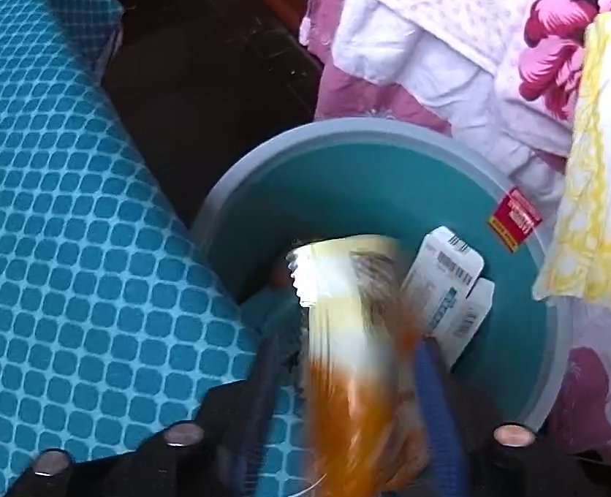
- the spot at pixel <88, 439> range from camera: 148 mm.
- camera-to-bin at <503, 350> distance: 298 mm.
- lens-to-spot at pixel <52, 460> distance: 69 mm.
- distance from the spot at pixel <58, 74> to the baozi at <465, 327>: No baozi visible.
